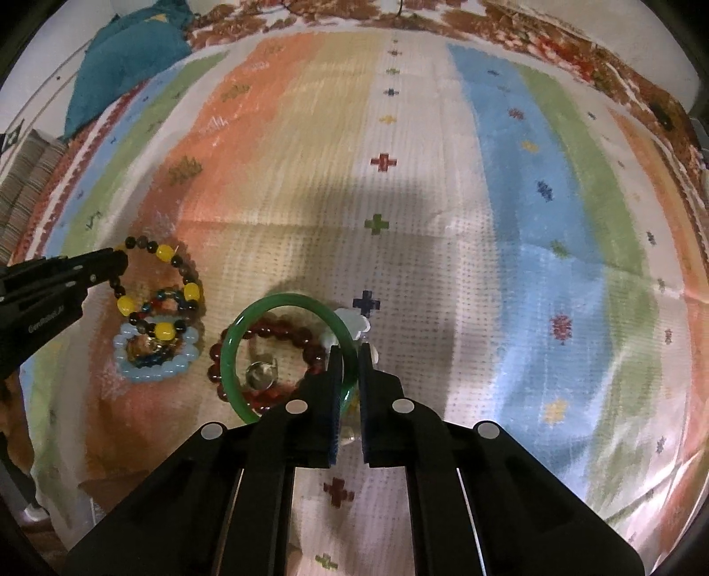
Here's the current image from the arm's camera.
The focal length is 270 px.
The spot at (x=206, y=234) lies at roughly 18.7 cm from the camera.
The spot at (x=477, y=341) lies at roughly 14.8 cm from the camera.
The spot at (x=262, y=395) lies at roughly 14.8 cm from the camera.
